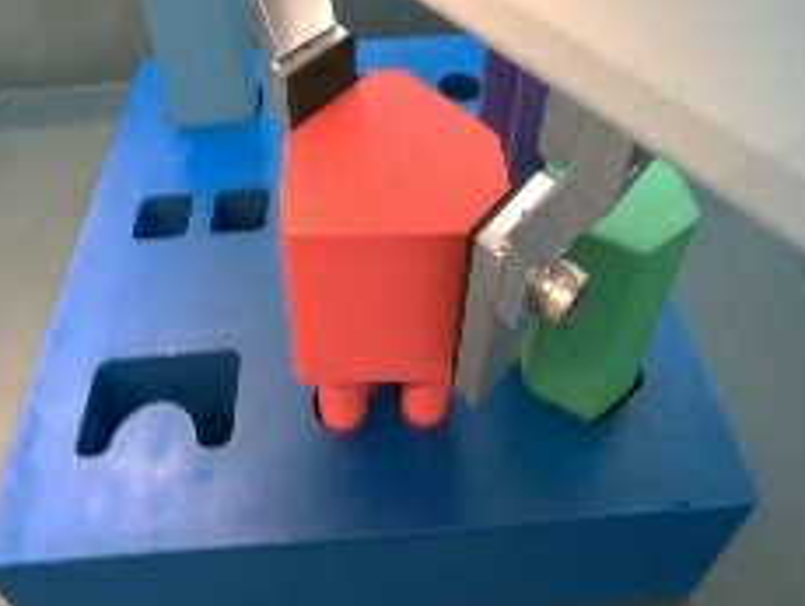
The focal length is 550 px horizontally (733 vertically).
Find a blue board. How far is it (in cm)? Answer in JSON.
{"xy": [351, 534], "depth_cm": 15.6}
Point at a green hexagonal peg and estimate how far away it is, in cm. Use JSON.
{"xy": [600, 288], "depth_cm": 14.8}
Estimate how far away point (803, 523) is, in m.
0.209
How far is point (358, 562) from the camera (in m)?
0.164
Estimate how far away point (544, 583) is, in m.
0.179
